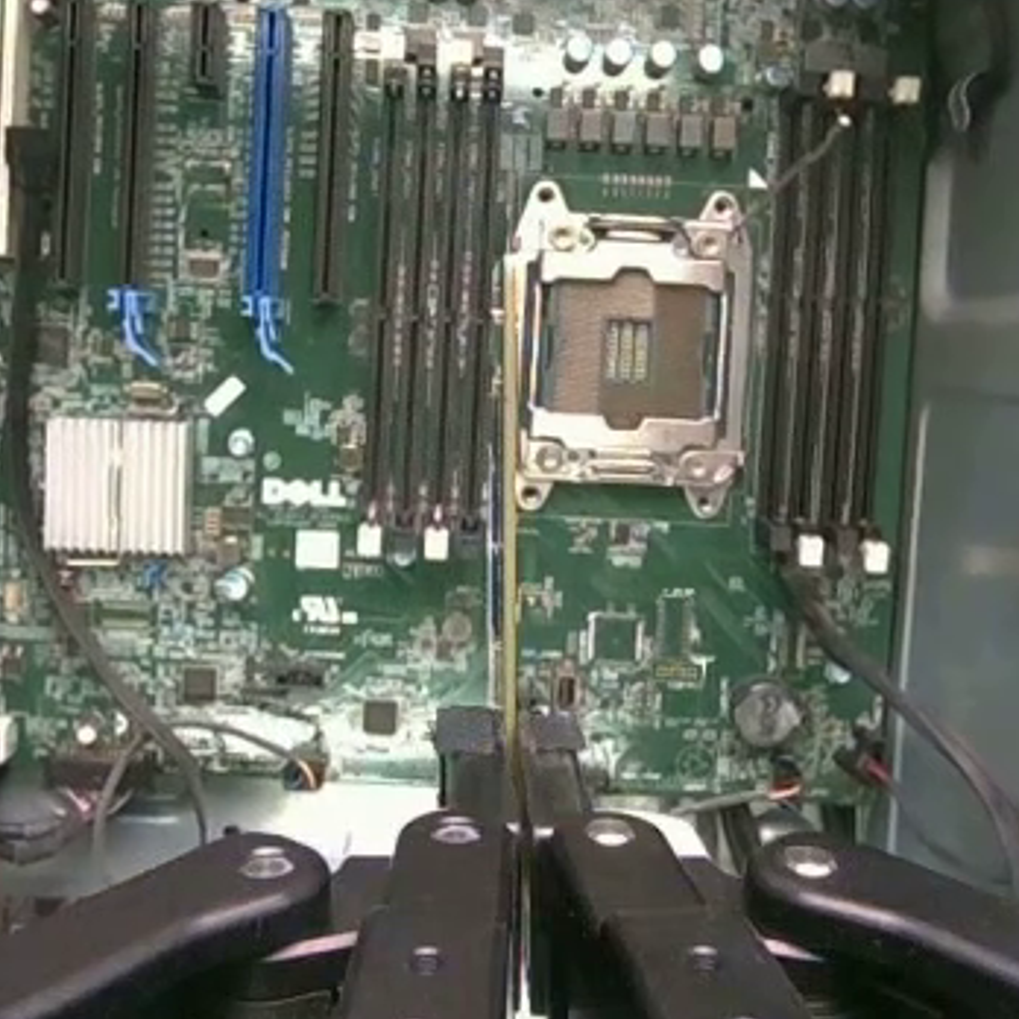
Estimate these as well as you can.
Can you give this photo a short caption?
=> A black gripper reaches over a green computer motherboard.
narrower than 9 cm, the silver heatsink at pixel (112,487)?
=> Yes
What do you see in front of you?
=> I see the inside of a computer, with a green circuit board, long slots, cables and a metal-framed socket, and black gripper jaws at the bottom of the view.
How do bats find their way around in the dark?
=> Many bats use echolocation, making high-pitched sounds and listening for the echoes.
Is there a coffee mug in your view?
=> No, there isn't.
